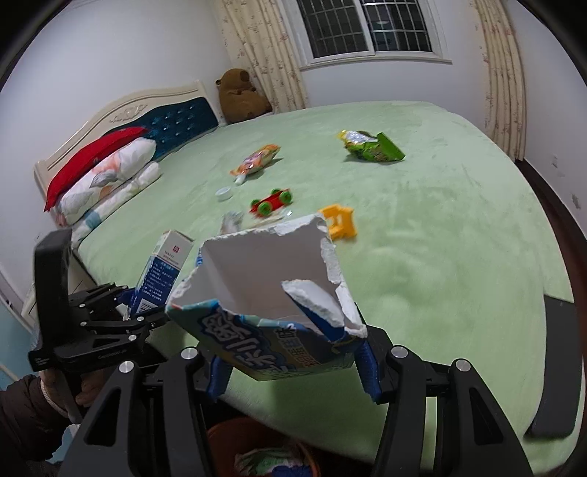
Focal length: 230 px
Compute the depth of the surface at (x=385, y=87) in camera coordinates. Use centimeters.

158.2 centimeters

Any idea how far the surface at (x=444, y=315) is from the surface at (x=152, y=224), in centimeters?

59.8 centimeters

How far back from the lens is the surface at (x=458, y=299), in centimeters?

15.2 centimeters

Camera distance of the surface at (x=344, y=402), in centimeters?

12.9 centimeters

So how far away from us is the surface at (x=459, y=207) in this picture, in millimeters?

235 millimeters

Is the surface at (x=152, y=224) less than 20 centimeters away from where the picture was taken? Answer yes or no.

No

